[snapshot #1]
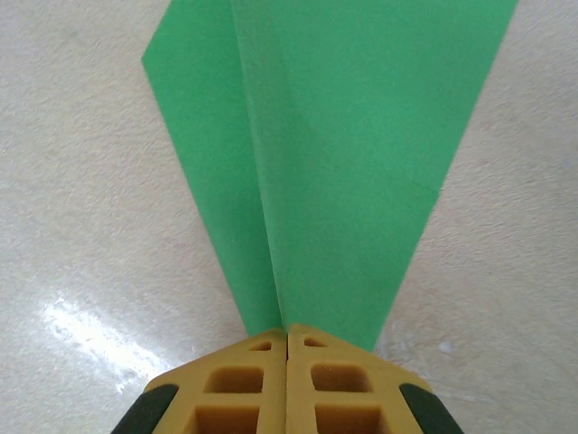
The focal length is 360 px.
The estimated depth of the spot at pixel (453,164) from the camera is 10.8 cm.
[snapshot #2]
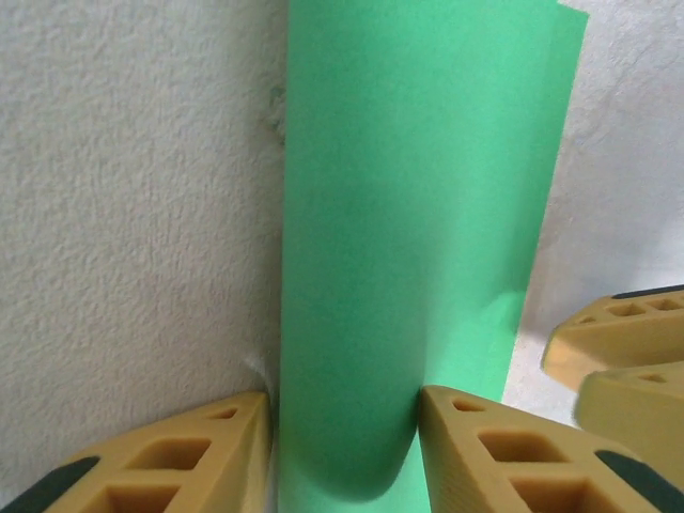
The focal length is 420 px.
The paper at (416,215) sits 6.8 cm from the camera.
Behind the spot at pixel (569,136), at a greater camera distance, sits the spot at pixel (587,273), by 3.0 cm.
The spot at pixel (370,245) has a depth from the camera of 6.6 cm.
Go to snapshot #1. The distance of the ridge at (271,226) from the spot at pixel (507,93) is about 8.3 cm.
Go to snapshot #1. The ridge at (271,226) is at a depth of 10.6 cm.
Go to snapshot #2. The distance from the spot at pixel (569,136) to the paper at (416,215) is 6.8 cm.
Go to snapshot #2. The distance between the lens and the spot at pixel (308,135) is 6.1 cm.
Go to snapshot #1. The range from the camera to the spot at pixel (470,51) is 10.9 cm.
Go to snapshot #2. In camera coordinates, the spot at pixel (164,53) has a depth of 5.3 cm.
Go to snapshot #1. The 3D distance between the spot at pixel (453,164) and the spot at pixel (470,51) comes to 3.5 cm.
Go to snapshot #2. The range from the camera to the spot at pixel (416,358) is 8.2 cm.
